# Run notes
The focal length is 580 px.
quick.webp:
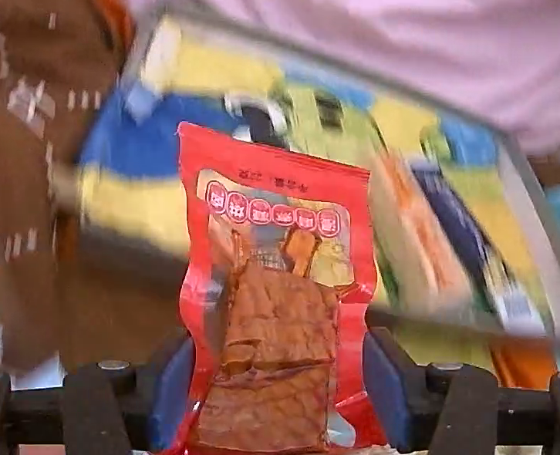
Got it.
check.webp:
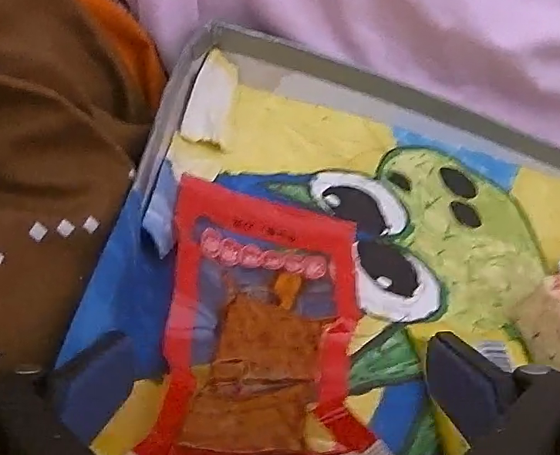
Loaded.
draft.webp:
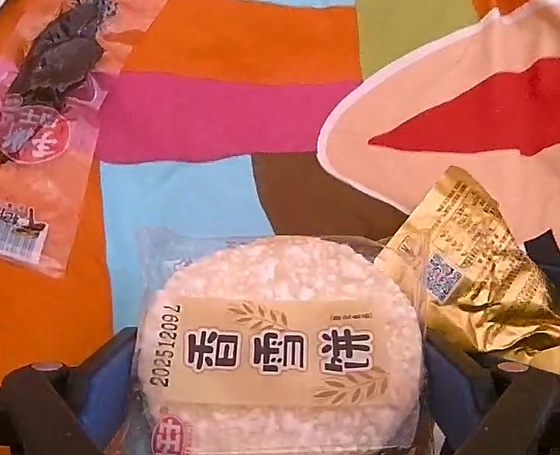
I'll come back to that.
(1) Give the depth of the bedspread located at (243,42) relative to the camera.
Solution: approx. 9.7 in
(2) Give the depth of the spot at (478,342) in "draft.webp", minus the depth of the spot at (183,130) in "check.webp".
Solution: -3.2 in
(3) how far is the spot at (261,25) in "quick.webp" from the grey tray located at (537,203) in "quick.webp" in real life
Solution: approx. 11.1 in
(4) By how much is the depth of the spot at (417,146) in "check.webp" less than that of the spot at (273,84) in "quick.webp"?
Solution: 5.6 in
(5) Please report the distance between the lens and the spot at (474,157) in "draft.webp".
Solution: approx. 10.2 in
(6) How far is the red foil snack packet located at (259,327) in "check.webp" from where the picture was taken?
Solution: approx. 7.8 in
